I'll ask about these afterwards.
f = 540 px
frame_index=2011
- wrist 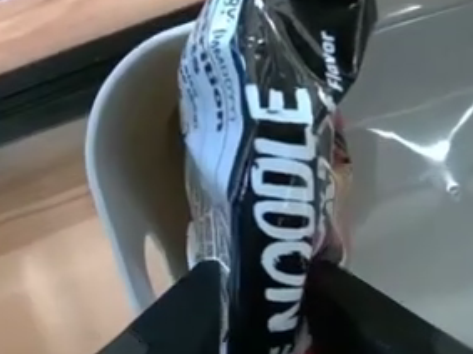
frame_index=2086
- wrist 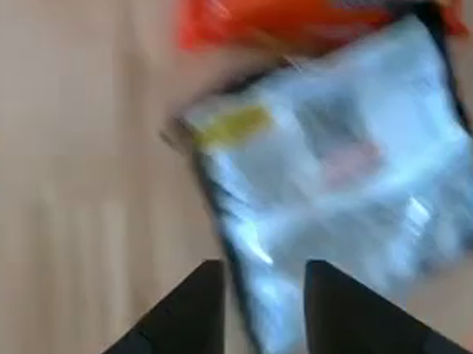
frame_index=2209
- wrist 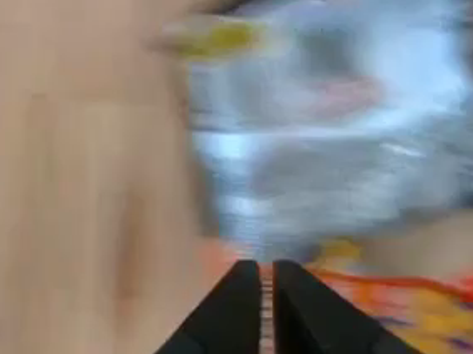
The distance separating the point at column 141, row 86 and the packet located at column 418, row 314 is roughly 17.0 centimeters.
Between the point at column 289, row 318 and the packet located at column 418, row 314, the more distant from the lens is the packet located at column 418, row 314.
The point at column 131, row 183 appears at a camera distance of 23.5 centimeters.
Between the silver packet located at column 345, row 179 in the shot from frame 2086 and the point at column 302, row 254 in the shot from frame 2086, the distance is 3.5 centimeters.
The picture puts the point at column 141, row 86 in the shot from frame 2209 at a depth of 23.7 centimeters.
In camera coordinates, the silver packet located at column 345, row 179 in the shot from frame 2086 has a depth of 21.8 centimeters.
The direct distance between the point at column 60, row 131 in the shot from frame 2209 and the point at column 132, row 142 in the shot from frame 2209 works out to 3.1 centimeters.
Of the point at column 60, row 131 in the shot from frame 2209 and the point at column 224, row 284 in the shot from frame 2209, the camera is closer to the point at column 224, row 284 in the shot from frame 2209.
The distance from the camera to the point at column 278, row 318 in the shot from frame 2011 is 8.4 centimeters.
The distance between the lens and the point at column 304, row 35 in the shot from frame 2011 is 9.4 centimeters.
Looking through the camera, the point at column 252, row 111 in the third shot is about 20.8 centimeters away.
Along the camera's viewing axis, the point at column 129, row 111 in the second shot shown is 23.0 centimeters out.
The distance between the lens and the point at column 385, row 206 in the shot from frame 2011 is 18.3 centimeters.
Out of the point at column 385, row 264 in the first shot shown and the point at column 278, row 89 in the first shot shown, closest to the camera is the point at column 278, row 89 in the first shot shown.
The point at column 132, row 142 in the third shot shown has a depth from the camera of 23.6 centimeters.
